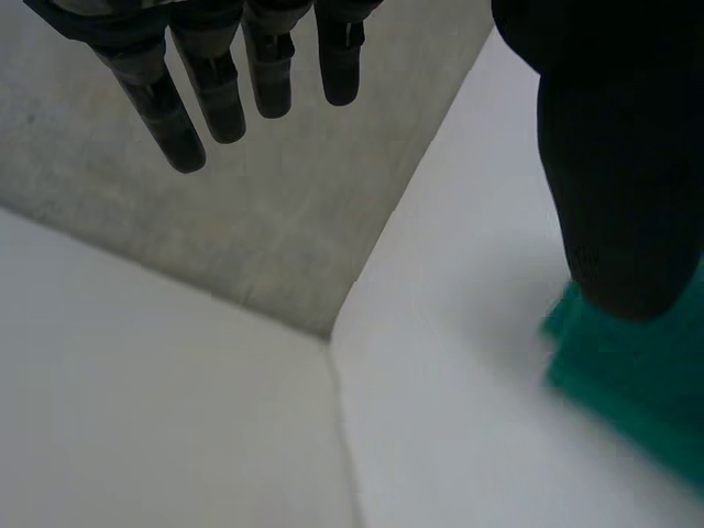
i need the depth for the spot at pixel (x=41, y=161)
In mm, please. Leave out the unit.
546

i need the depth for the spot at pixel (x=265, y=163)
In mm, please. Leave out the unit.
590

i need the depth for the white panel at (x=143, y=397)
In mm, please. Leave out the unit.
376

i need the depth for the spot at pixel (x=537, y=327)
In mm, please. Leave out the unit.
265

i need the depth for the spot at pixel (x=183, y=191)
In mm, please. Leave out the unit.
585

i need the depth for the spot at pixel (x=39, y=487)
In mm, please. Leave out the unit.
267

